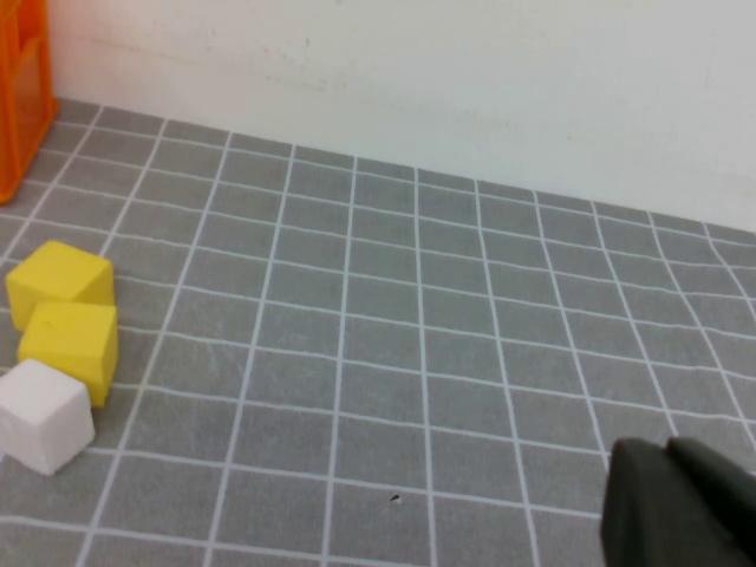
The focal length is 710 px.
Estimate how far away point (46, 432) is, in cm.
30.6
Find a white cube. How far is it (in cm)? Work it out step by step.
Pixel: (40, 415)
Edges: (47, 365), (47, 474)
Apparent size = 474 - 365 = 109 px
Actual size ≈ 4.8 cm
Depth = focal length · actual size / apparent size = 710 · 4.8 / 109 = 31.3 cm
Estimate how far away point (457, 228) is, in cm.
56.7
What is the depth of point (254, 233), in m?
0.50
